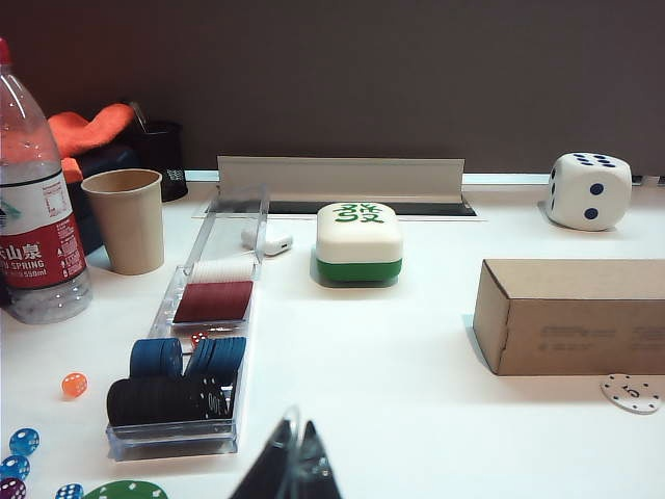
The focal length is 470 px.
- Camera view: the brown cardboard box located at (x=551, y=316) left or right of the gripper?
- Right.
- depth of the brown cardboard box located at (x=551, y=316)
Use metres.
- 0.337 metres.
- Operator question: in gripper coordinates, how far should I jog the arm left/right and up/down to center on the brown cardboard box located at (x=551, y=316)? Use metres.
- Right 0.156 metres, then down 0.125 metres.
